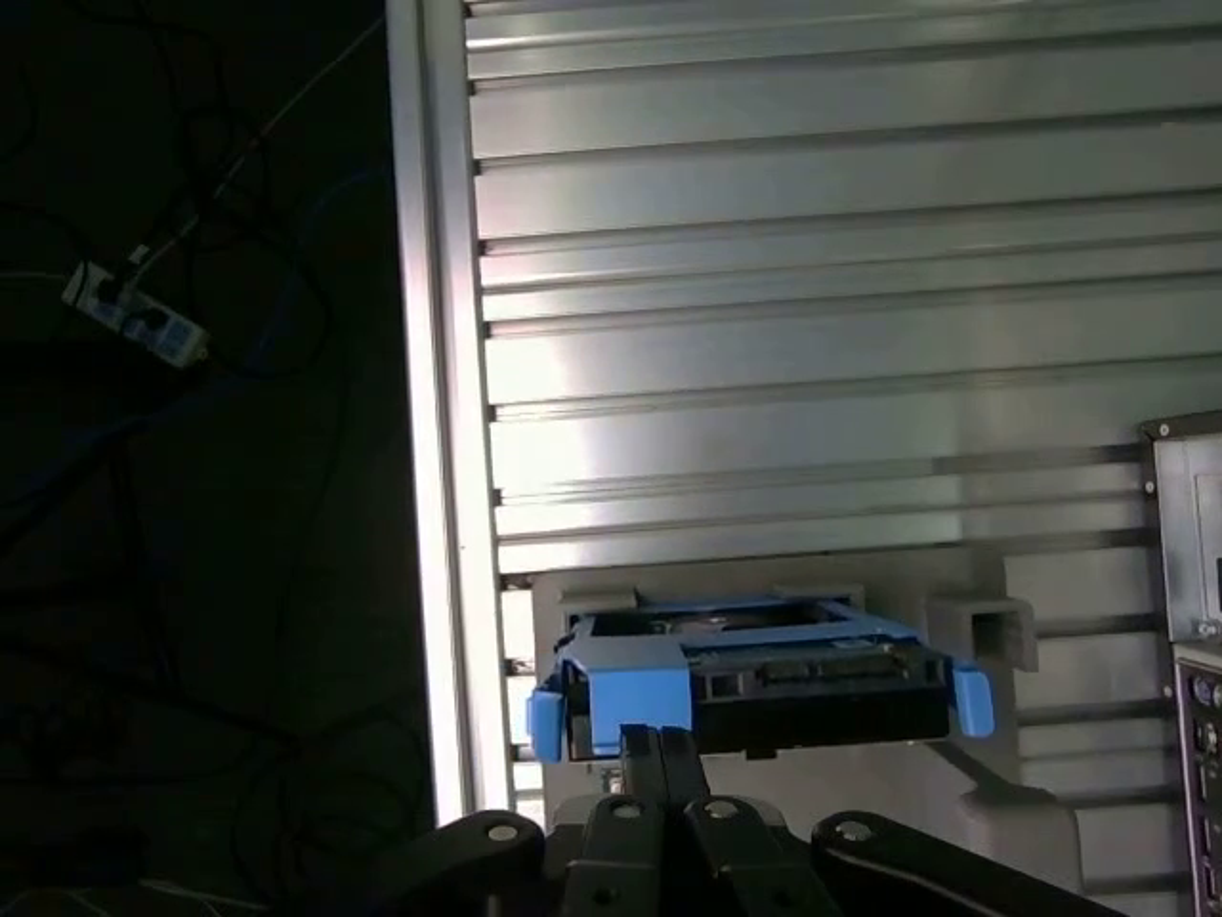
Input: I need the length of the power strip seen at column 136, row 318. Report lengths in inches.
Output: 10 inches
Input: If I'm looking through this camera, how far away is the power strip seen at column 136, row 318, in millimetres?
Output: 1194 millimetres
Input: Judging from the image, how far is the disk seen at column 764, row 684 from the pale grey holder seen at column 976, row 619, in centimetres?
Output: 17 centimetres
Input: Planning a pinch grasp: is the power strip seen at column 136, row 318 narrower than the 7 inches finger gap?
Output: yes
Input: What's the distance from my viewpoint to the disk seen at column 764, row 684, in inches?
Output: 8 inches
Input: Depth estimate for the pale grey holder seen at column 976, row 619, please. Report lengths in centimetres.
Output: 33 centimetres
